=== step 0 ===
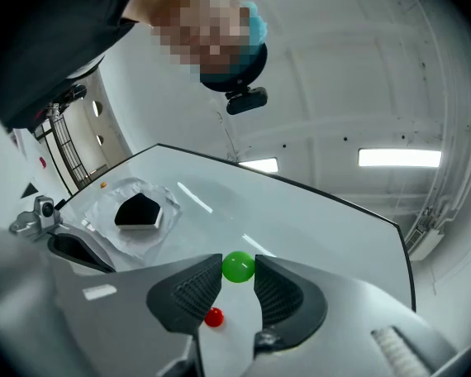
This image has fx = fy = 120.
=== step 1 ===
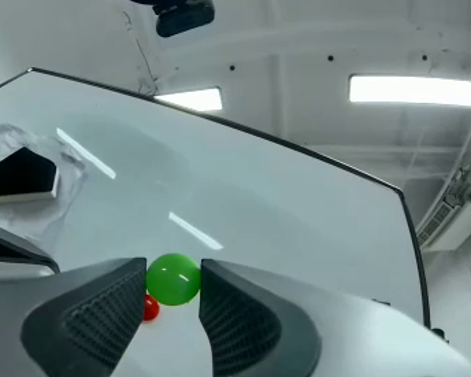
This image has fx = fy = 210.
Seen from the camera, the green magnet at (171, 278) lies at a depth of 11 centimetres.
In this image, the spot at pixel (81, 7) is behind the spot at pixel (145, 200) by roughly 82 centimetres.
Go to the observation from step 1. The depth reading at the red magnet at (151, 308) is 21 centimetres.
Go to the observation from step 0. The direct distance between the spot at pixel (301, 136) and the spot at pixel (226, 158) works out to 139 centimetres.
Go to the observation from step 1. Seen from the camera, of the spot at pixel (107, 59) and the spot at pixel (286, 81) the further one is the spot at pixel (286, 81).
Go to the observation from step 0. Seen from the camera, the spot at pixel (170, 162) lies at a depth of 48 centimetres.
